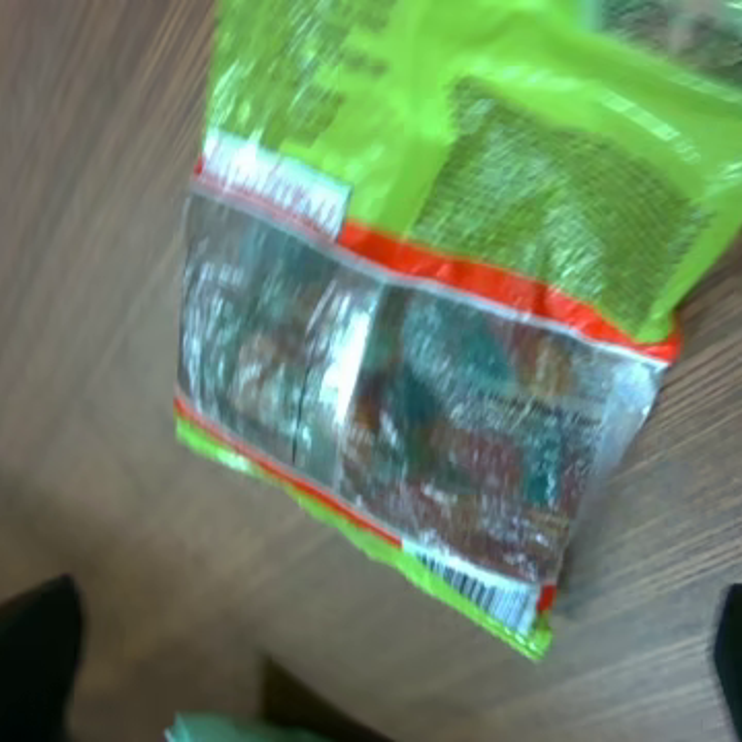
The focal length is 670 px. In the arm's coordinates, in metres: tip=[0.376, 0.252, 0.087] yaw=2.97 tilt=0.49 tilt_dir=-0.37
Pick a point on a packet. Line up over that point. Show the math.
Packet: pixel (493, 165)
Where the gripper would land: (548, 422)
Offset right in the picture: about -0.015 m
Offset up in the picture: about 0.057 m
Picture right, in the arm's axes = (cos(yaw), sin(yaw)) = (cos(2.97), sin(2.97)) = (-0.985, 0.171)
Picture up, in the arm's axes = (-sin(yaw), cos(yaw)) = (-0.171, -0.985)
Move = offset right * picture right + offset up * picture up = -0.015 * (-0.985, 0.171) + 0.057 * (-0.171, -0.985) = (0.005, -0.059) m
New position = tip + move = (0.376, 0.252) + (0.005, -0.059) = (0.381, 0.193) m
Distance to move = sqrt(0.005^2 + (-0.059)^2) = 0.059 m
Lined up before the move (within 0.02 m)? 0.059 >= 0.02, so no
